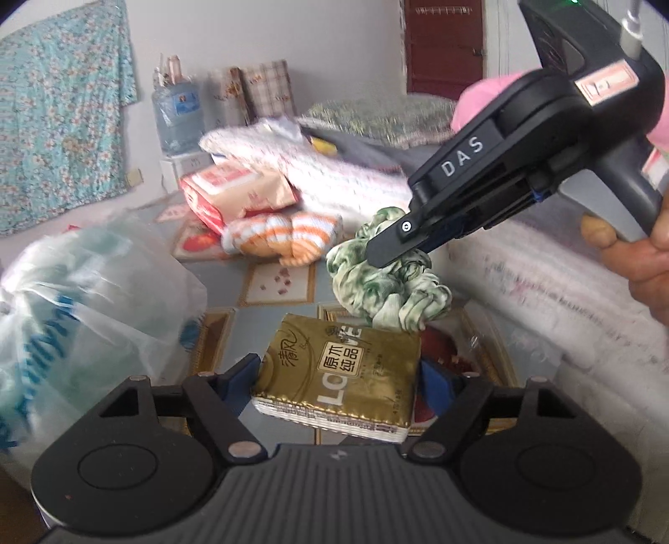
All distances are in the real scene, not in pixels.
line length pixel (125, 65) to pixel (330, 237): 1.706 m
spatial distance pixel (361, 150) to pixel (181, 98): 1.305 m
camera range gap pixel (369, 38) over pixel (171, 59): 0.788 m
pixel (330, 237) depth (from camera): 0.293 m
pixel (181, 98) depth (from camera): 1.177 m
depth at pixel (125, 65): 1.021 m
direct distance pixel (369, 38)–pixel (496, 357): 2.574 m
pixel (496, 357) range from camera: 0.201 m
